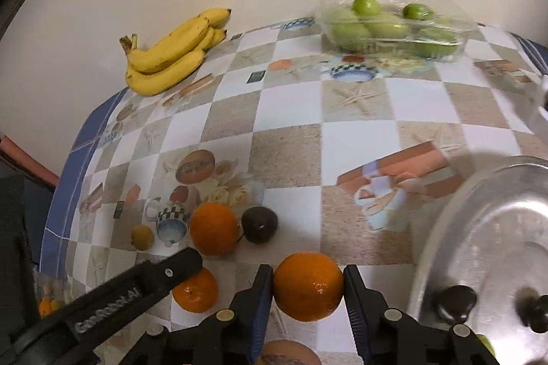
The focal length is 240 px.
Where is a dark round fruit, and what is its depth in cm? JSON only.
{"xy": [260, 224], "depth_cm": 16.4}
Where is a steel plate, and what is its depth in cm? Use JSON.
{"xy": [499, 216], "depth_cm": 13.7}
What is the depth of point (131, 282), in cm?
7.8
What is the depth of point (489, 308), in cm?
12.1
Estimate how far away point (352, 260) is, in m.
0.16
